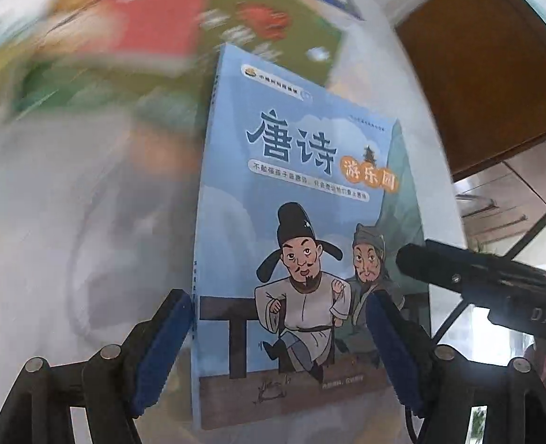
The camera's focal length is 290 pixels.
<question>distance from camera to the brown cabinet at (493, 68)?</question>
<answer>29.1 centimetres</answer>
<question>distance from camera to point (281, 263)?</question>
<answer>14.9 centimetres</answer>
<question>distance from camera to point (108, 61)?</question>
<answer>13.0 centimetres</answer>
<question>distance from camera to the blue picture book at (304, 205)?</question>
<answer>16.5 centimetres</answer>
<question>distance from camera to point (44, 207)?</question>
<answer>10.7 centimetres</answer>
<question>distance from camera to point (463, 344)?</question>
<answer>25.3 centimetres</answer>
